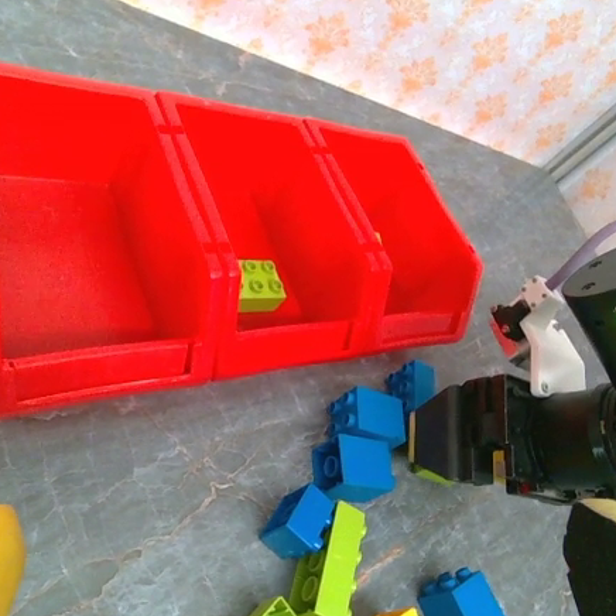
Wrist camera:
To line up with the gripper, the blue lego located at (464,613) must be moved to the left in this image.
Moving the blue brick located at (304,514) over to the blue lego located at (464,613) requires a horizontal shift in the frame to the right.
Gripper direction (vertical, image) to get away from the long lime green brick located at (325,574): up.
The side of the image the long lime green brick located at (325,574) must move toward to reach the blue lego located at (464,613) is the right.
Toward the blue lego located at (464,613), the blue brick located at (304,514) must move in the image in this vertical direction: down.
